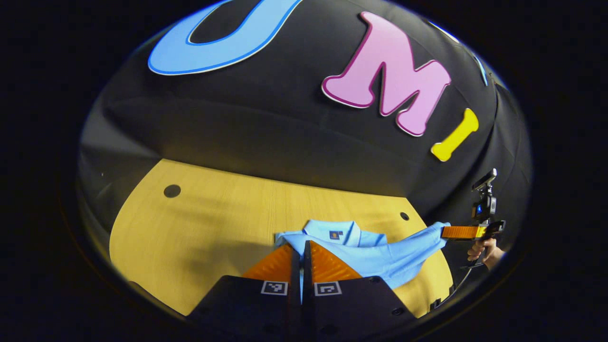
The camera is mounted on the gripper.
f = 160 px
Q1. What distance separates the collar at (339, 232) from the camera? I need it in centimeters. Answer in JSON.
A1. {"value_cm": 38.4}

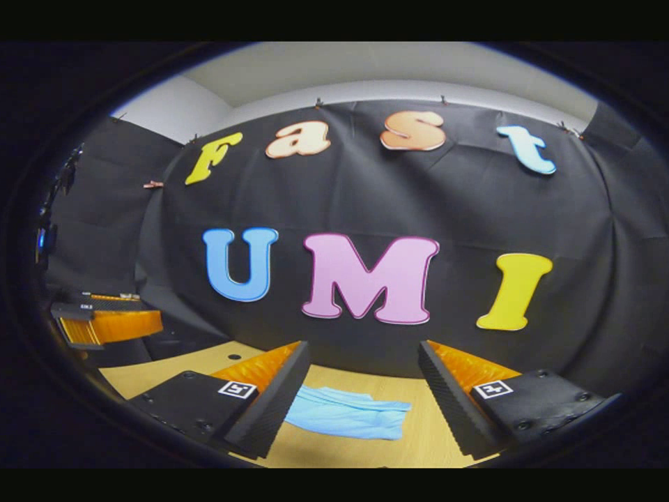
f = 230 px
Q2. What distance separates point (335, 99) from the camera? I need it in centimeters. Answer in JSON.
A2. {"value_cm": 73.9}

